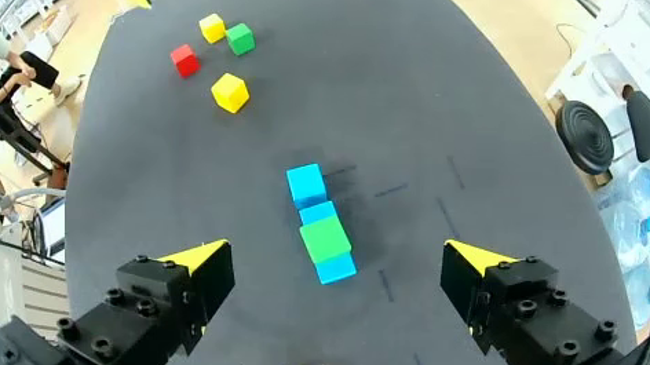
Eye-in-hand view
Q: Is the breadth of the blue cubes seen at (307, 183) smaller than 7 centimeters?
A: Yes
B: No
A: A
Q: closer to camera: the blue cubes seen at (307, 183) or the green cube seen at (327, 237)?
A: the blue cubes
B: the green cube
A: B
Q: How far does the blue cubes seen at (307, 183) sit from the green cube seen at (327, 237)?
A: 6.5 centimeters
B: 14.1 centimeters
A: A
